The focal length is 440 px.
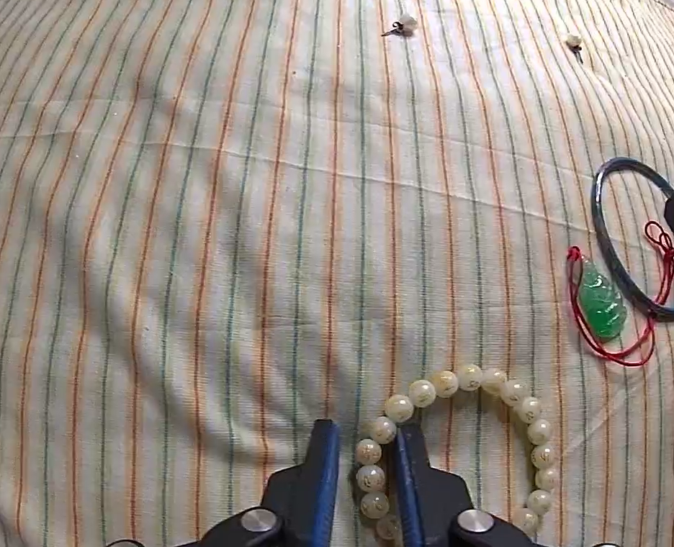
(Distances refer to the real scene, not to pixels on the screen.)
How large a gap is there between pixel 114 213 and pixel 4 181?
0.052 meters

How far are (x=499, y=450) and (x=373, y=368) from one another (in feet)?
0.149

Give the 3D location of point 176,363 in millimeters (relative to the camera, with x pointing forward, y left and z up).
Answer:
(114, 44, -24)

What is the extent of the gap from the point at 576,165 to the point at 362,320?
110 mm

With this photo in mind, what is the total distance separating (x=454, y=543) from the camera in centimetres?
6.2

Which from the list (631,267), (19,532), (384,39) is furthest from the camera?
(384,39)

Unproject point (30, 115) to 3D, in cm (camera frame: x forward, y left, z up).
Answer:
(13.3, 11.7, 6.4)

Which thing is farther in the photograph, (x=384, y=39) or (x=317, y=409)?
(x=384, y=39)

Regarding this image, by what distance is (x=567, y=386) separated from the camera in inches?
4.96

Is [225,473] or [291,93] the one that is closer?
[225,473]

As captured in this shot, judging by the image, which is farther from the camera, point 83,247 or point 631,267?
point 631,267

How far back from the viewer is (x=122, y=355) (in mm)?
112

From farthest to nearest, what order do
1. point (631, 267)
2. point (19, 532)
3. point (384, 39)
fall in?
point (384, 39), point (631, 267), point (19, 532)

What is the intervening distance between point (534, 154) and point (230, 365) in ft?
0.431

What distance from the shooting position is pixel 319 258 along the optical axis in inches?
5.08

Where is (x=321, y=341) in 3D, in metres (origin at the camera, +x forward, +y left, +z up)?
(0.122, 0.004, -0.019)

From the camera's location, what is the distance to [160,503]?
0.332ft

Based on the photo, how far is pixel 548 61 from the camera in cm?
17.7

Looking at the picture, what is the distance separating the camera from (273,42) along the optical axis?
15.7cm

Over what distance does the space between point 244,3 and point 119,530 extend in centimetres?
19.9

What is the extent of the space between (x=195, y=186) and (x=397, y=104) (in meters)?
0.076

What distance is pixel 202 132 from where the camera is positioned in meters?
0.138

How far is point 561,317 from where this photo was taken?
13.3 cm
